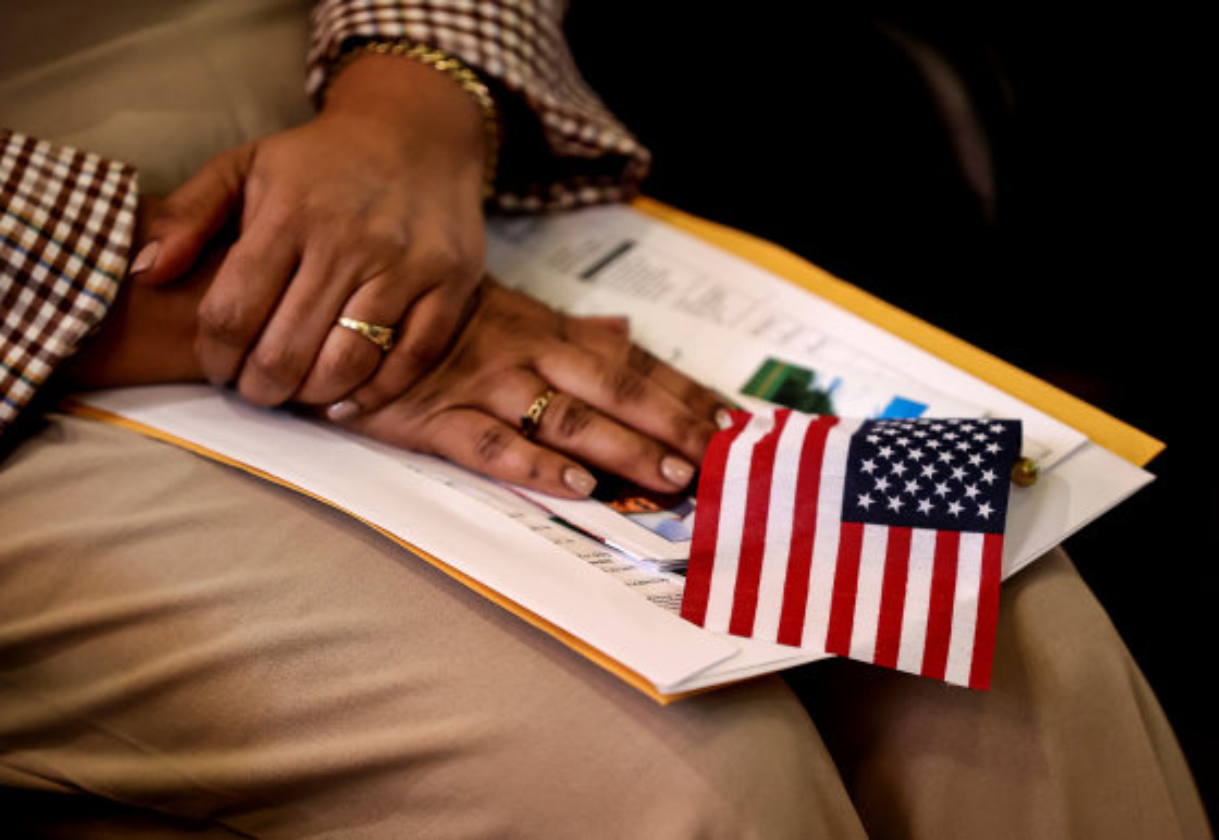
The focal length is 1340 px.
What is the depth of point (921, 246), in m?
0.502
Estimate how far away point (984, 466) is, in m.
0.375
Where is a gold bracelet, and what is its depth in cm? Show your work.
Pixel: (451, 72)
Edge pixels: (364, 42), (499, 136)
Size in the image = √((499 - 364)² + (136 - 42)²) = 165 px
Actual size ≈ 5.9 cm
Distance from the camera = focal length · actual size / size in the image = 1340 · 5.9 / 165 = 47.9 cm
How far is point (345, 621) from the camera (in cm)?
36.6
